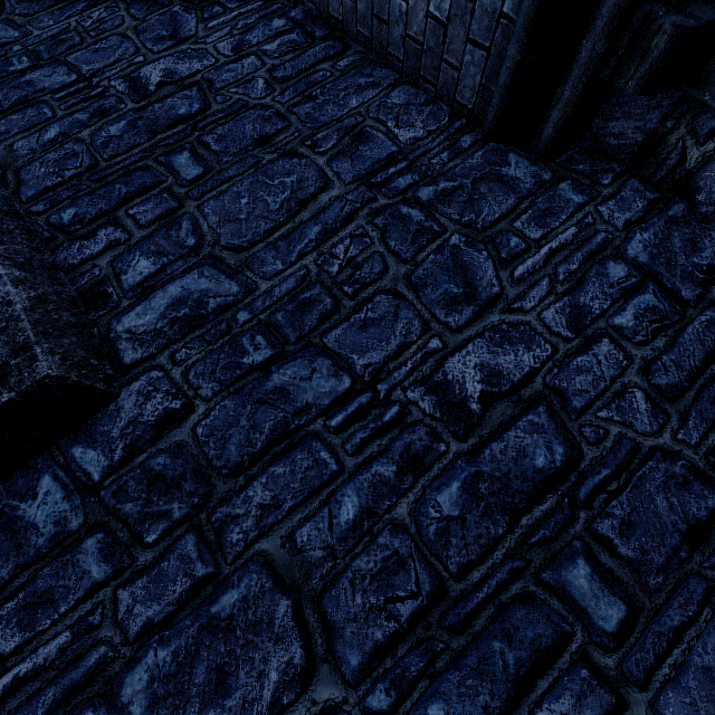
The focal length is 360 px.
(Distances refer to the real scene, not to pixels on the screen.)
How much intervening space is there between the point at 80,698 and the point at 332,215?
2788 millimetres

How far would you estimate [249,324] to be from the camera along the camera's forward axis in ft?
7.07

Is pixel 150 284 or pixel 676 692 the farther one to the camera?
pixel 150 284

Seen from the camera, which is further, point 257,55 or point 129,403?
point 257,55

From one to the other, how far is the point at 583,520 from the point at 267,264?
225 cm

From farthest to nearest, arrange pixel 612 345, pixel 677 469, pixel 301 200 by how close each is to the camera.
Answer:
1. pixel 301 200
2. pixel 612 345
3. pixel 677 469

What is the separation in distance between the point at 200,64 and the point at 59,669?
4142 millimetres

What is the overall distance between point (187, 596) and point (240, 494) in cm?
48

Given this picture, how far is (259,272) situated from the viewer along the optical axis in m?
2.29

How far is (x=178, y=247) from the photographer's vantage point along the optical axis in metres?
2.37

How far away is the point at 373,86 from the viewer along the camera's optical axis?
9.49 ft

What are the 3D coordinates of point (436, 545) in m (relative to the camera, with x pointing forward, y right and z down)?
(1.71, 0.38, 0.90)

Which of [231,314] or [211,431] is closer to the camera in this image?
[211,431]

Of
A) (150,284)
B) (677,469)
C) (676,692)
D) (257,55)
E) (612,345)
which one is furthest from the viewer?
(257,55)

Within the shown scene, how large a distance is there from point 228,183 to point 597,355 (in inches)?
104

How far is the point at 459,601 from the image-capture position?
5.34 feet

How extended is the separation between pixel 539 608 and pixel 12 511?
259 centimetres

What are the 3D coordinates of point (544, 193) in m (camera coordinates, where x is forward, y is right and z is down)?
(2.46, 1.29, -1.12)

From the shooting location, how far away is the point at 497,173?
2531mm

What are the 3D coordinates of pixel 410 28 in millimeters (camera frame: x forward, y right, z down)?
(2611, 388, -2403)

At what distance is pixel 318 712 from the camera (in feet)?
4.92

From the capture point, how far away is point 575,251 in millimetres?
2283

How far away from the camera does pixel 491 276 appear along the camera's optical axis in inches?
87.9
